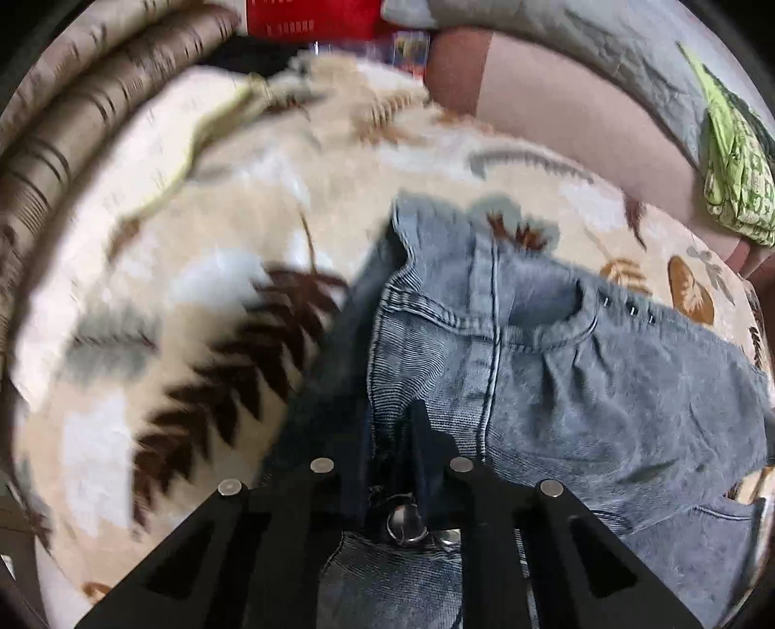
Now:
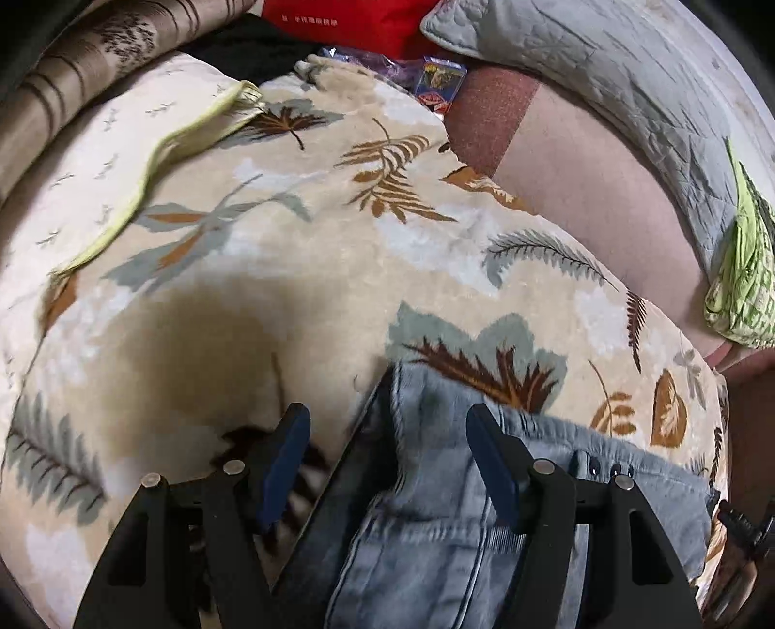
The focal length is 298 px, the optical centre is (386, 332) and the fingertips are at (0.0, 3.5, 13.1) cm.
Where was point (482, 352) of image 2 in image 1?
[473, 214]
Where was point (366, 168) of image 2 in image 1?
[362, 119]
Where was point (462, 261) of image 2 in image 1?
[448, 164]
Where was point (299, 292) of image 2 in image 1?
[318, 183]
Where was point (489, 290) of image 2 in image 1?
[474, 179]
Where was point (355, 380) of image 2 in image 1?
[368, 232]
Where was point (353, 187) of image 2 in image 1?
[351, 127]
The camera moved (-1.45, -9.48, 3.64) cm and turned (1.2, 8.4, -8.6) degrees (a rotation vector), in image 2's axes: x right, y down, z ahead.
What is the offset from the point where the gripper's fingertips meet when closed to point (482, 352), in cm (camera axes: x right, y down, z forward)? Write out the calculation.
In image 1: (473, 214)
Lens distortion: too large to triangulate
Estimated depth ≈ 19.4 cm
Right of the camera ≈ 6.5 cm
Down from the camera ≈ 1.3 cm
From the fingertips = (right, down, depth) − fingertips = (6.5, 1.3, 19.4) − (0.0, 3.5, 13.1) = (6.5, -2.2, 6.3) cm
If I closed now, would that point be between the fingertips? no
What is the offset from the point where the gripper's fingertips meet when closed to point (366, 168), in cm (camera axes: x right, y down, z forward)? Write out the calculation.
In image 1: (362, 119)
Lens distortion: too large to triangulate
Estimated depth ≈ 21.3 cm
Right of the camera ≈ -1.6 cm
Down from the camera ≈ -13.2 cm
From the fingertips = (right, down, depth) − fingertips = (-1.6, -13.2, 21.3) − (0.0, 3.5, 13.1) = (-1.6, -16.7, 8.2) cm
If I closed now, would that point be between the fingertips? no
